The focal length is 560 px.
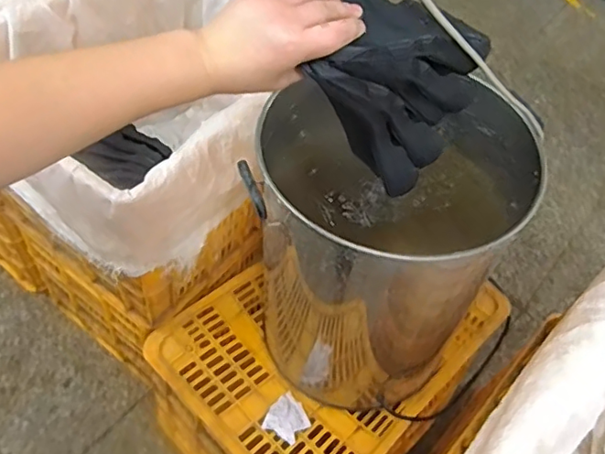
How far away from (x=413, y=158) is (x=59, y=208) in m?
0.534

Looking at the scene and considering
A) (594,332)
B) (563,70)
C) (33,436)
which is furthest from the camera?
(563,70)

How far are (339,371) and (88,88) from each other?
2.599 feet

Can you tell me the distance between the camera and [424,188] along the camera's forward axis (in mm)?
784

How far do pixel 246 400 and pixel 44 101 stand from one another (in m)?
0.794

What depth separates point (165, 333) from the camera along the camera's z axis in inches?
42.71

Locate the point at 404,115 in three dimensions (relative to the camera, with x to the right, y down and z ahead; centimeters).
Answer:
(10.3, -11.3, 57.2)

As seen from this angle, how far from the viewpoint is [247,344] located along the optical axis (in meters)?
1.139

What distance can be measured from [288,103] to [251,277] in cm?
46.8

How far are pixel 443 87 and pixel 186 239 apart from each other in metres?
0.534

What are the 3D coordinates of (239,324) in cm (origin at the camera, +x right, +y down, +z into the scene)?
(-13.0, 20.1, 115.8)

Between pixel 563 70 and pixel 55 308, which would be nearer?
pixel 55 308

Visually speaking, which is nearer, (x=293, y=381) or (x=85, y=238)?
(x=85, y=238)

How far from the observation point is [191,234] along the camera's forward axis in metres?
0.959

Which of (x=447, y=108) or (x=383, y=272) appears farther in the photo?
(x=383, y=272)

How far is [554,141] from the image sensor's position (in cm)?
216.8

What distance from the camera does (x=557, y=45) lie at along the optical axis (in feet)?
8.314

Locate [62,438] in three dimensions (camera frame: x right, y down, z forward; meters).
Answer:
(-0.563, 0.497, 1.319)

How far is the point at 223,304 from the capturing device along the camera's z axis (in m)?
1.171

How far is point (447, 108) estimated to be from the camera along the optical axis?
0.634m

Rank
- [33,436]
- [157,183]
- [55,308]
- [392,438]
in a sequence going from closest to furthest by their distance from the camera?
[157,183]
[392,438]
[33,436]
[55,308]

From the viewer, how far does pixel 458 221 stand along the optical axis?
748 millimetres

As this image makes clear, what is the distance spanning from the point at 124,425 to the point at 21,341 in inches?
14.20
